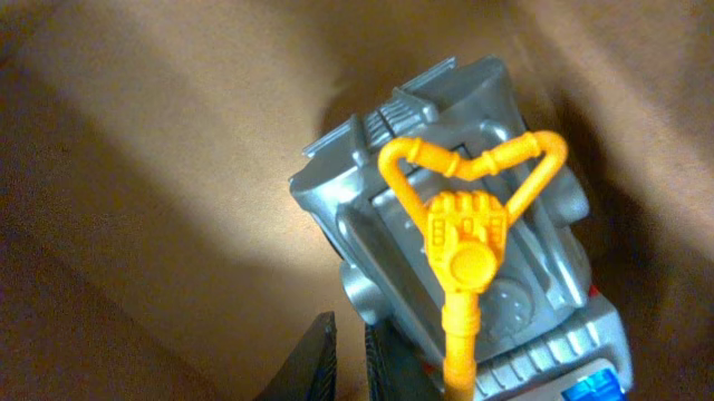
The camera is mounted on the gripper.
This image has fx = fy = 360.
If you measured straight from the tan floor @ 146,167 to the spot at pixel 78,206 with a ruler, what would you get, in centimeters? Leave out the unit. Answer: 3.2
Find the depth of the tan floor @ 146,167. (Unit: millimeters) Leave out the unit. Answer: 129
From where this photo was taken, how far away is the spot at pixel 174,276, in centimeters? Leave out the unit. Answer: 14.5
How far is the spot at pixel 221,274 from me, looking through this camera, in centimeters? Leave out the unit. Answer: 14.5
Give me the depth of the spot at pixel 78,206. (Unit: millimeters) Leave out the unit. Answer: 133
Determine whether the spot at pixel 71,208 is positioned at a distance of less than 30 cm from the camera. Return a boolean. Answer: true
